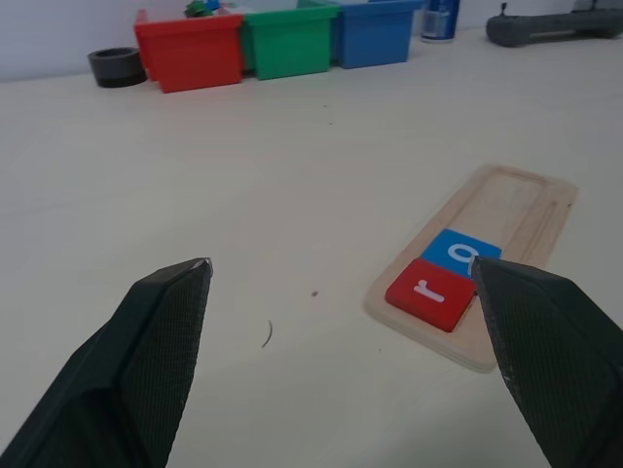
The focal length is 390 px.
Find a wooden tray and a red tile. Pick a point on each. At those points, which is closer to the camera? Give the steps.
Wooden tray: at (511, 209), depth ≈ 22.7 cm
Red tile: at (431, 292), depth ≈ 16.5 cm
Depths: 16.5 < 22.7
Answer: red tile
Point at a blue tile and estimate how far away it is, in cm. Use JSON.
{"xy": [453, 249], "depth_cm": 18.8}
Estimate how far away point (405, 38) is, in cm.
51.4
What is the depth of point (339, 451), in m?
0.120
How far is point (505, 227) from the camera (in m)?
0.212
